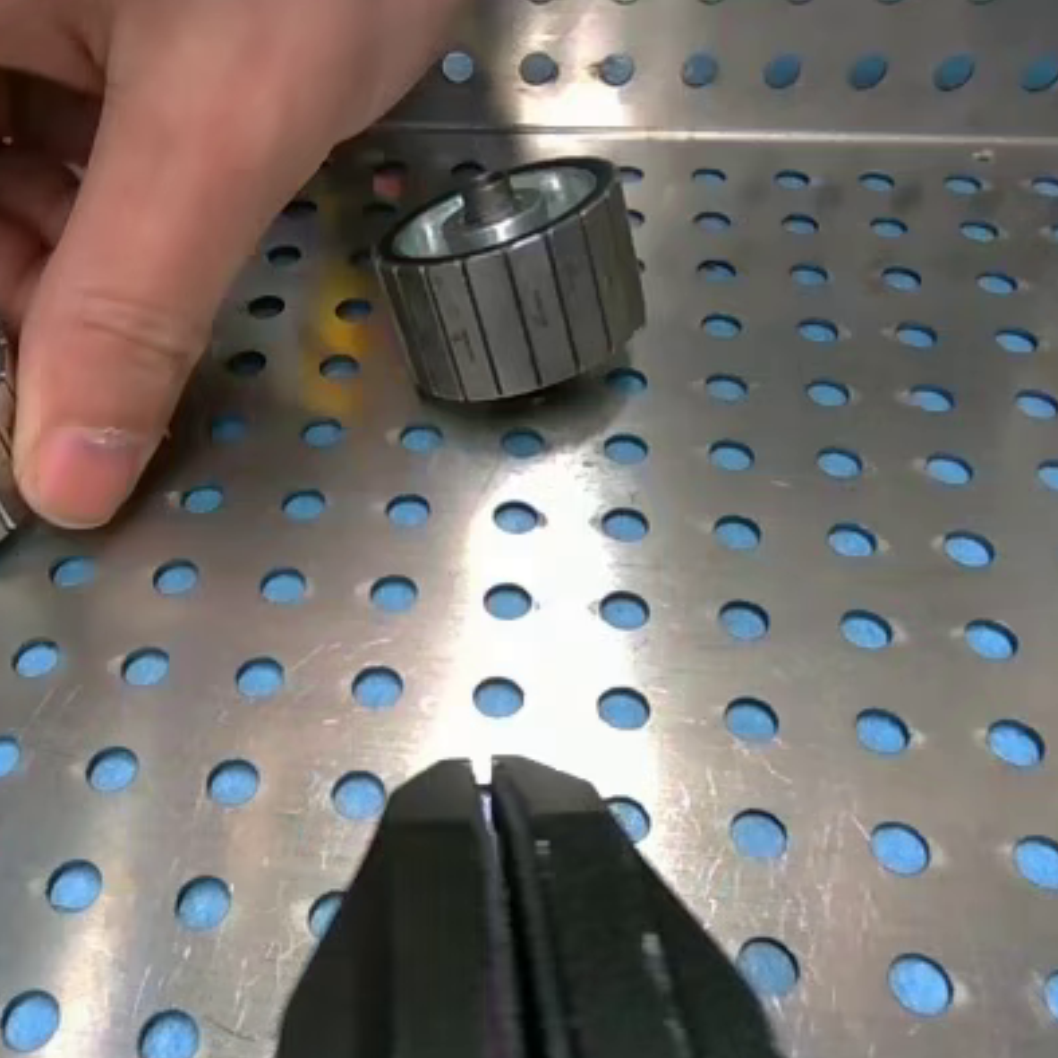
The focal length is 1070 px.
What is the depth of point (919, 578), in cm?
16.2
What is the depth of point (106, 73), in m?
0.132
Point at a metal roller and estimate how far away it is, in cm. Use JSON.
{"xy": [511, 277], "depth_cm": 16.5}
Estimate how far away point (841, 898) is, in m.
0.133
